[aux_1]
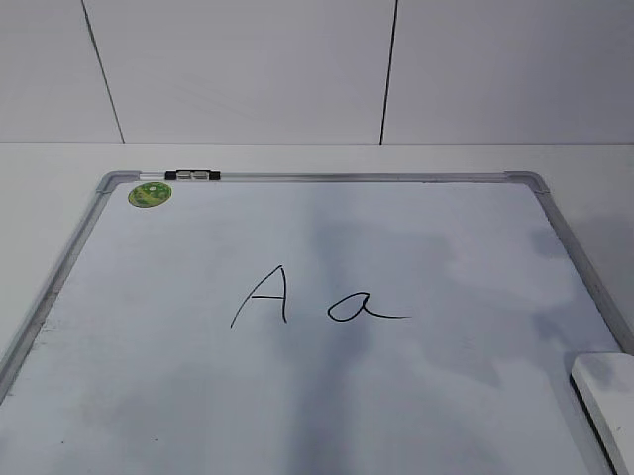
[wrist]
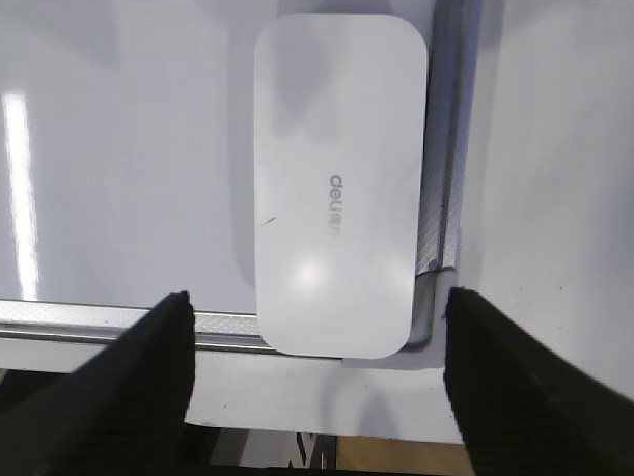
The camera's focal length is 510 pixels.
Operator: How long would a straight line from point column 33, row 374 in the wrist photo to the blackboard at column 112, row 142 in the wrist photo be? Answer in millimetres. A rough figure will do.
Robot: 134 millimetres
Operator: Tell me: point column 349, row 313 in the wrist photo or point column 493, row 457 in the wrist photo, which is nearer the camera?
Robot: point column 493, row 457 in the wrist photo
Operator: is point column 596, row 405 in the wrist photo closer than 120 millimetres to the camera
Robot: yes
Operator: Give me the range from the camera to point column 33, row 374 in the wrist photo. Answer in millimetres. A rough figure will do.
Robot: 270 millimetres
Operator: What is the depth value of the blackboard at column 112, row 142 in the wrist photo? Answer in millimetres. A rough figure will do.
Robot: 224 millimetres
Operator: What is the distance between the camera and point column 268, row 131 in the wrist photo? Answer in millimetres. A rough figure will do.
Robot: 183 millimetres
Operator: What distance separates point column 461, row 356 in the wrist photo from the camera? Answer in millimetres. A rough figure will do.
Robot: 110 millimetres
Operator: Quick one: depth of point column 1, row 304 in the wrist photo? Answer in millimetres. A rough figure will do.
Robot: 246 millimetres
